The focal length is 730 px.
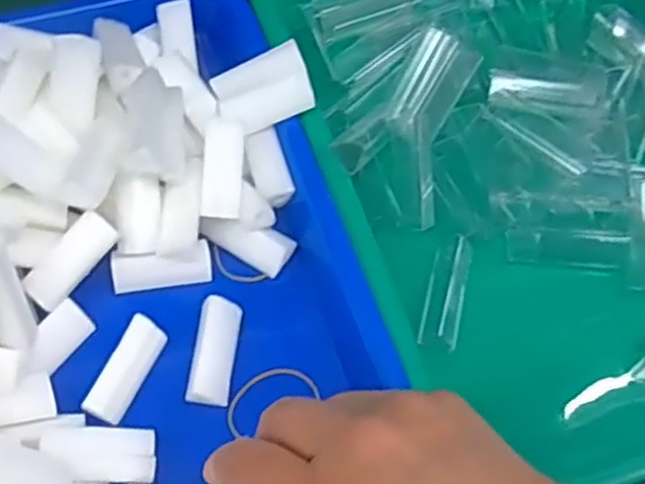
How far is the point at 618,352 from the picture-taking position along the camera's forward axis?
37.0 centimetres

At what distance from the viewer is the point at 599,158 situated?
0.38 meters

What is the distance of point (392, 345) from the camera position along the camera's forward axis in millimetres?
317

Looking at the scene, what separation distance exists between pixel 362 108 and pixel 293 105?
4.4 centimetres

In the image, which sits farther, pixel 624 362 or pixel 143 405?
pixel 624 362

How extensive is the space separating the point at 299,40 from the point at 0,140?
0.17 metres

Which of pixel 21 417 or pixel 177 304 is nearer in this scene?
pixel 21 417

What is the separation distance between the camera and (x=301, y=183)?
1.145ft

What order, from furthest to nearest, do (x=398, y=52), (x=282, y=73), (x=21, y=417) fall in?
1. (x=398, y=52)
2. (x=282, y=73)
3. (x=21, y=417)

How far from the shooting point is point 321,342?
339 millimetres

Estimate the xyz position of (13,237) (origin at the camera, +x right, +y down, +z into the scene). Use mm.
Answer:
(-128, -2, 294)

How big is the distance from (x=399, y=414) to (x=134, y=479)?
120 millimetres

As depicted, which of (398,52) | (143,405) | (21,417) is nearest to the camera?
(21,417)

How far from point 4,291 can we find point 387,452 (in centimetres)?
16.4

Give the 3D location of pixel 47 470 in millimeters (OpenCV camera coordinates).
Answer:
(-106, 88, 273)

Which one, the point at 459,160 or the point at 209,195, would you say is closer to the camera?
the point at 209,195

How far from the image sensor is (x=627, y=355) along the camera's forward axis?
36.8 cm

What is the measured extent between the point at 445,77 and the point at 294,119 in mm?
85

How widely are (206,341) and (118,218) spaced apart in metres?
0.07

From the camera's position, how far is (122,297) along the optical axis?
0.33m

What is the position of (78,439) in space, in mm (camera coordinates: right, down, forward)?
(-98, 79, 285)

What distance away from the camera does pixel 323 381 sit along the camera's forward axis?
0.33 m

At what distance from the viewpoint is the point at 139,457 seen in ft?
0.95
